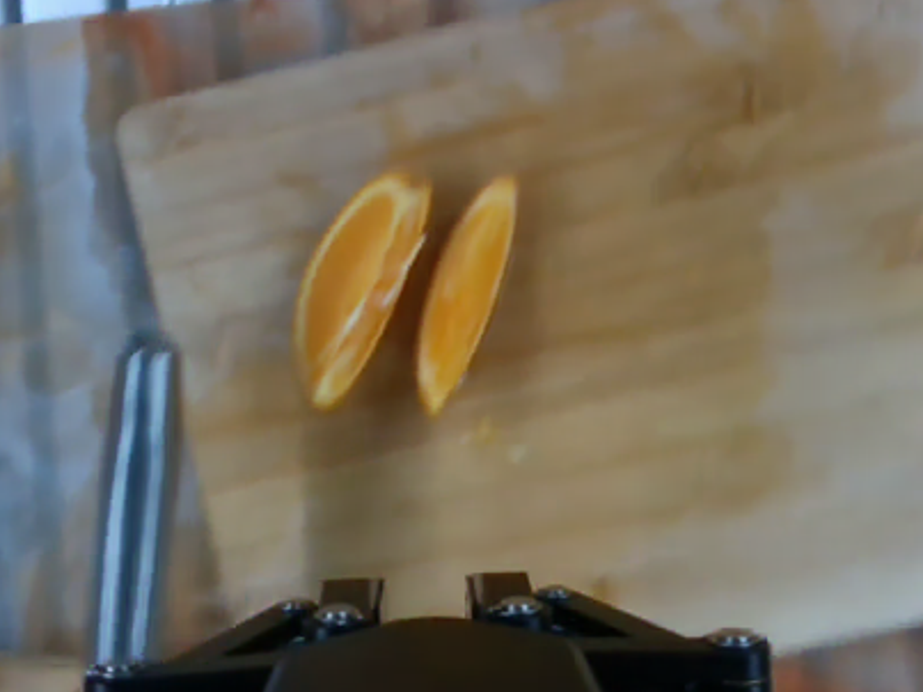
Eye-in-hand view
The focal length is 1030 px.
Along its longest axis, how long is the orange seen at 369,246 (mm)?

77mm

